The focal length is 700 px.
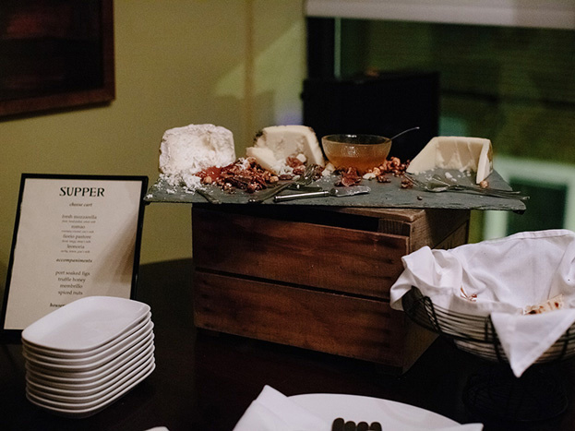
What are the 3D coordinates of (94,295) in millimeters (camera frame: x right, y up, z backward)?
(-396, -165, -1450)

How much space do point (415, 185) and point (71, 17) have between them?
3.66 feet

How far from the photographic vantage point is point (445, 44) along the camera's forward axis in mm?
2939

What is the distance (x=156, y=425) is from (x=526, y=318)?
2.00ft

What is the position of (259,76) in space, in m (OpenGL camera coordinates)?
(-0.10, 0.53, -2.67)

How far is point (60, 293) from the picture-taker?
1.48m

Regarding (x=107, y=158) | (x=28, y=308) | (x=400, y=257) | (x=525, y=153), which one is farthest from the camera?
(x=525, y=153)

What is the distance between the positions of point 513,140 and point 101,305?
2.03 meters

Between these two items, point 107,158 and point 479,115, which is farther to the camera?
point 479,115

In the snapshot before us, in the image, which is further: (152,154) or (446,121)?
(446,121)

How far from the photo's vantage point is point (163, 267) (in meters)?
1.92

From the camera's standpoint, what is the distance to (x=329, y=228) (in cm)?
130

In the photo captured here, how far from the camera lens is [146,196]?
4.39 feet

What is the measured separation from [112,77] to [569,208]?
70.9 inches

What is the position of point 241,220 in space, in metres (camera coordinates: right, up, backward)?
(-0.09, -0.01, -1.38)

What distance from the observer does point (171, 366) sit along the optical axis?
135 cm

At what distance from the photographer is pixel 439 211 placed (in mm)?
1369

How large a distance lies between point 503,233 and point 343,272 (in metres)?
1.83

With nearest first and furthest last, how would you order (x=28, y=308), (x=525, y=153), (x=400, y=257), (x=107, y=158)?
(x=400, y=257), (x=28, y=308), (x=107, y=158), (x=525, y=153)

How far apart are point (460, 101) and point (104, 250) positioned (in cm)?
189

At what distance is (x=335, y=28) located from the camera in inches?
116

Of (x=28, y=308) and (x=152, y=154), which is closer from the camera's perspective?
(x=28, y=308)

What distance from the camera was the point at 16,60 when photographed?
182 centimetres
